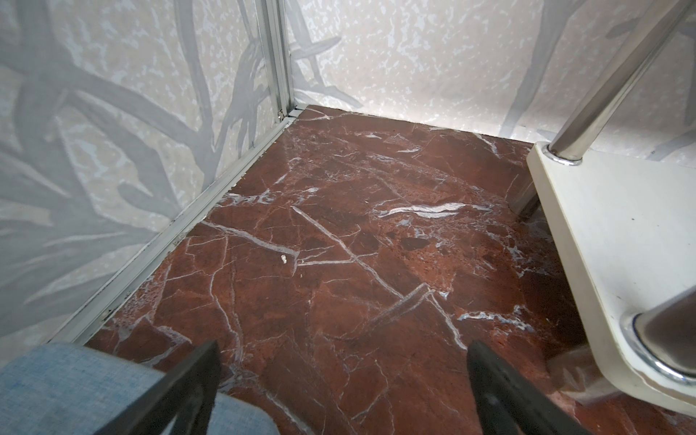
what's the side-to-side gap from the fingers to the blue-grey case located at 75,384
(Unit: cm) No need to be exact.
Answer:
For the fingers to line up with the blue-grey case located at 75,384, the hand should shift 13 centimetres to the left.
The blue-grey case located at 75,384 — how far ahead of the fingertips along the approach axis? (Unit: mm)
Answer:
Looking down the gripper's axis, the fingertips are behind the blue-grey case located at 75,384 by 14 millimetres.
